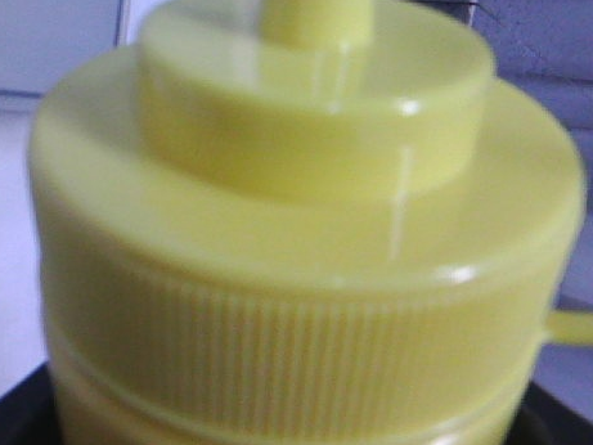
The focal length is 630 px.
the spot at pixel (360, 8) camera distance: 65 millimeters
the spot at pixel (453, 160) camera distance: 64 millimeters
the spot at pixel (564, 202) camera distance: 64 millimeters
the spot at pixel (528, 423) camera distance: 77 millimeters
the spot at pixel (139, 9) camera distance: 255 millimeters
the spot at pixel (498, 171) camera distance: 67 millimeters
